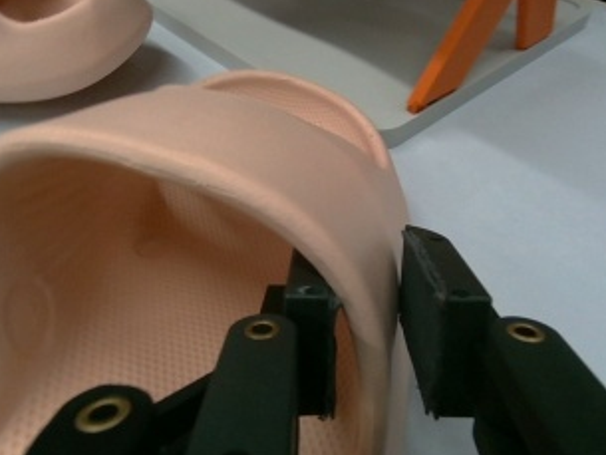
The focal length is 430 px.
the spot at pixel (454, 205)-to-spot at pixel (591, 60) depth gap	0.093 metres
estimated depth of the spot at pixel (171, 261)	0.152 metres
the spot at pixel (525, 64) z distance from camera	0.271 metres
